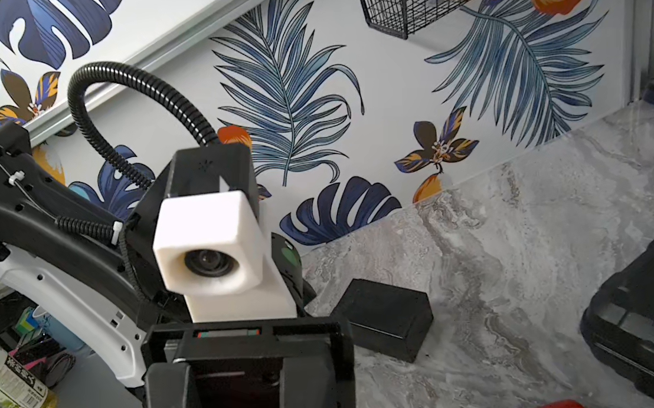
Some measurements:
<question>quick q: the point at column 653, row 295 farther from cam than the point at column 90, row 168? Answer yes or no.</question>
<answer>No</answer>
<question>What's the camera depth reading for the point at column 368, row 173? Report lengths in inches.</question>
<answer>30.2 inches</answer>
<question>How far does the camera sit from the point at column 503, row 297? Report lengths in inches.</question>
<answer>21.0 inches</answer>
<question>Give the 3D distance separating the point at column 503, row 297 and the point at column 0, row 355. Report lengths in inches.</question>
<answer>29.5 inches</answer>
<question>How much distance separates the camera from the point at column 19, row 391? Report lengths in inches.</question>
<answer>21.3 inches</answer>
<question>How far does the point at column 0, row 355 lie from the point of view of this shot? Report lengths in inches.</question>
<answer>20.9 inches</answer>
